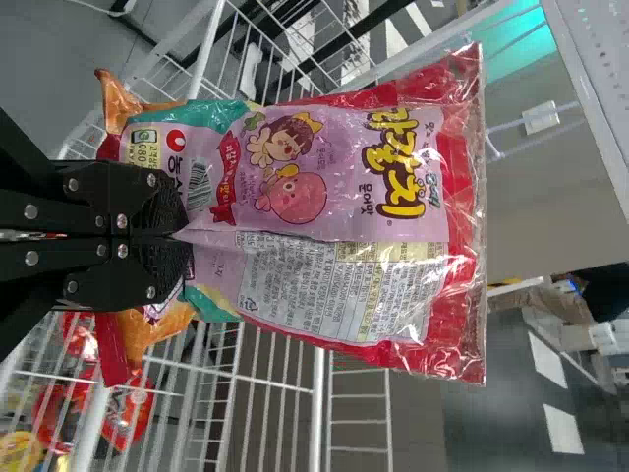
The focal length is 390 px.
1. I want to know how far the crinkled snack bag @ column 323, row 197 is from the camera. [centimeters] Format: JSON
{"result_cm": 16.9}
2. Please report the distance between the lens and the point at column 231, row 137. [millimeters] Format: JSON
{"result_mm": 196}
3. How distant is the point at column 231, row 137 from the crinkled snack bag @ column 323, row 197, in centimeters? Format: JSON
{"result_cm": 6.3}
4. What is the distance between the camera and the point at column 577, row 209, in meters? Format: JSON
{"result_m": 1.465}
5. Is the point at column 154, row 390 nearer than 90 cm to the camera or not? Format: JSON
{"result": true}
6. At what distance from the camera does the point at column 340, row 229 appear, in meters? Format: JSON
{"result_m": 0.166}
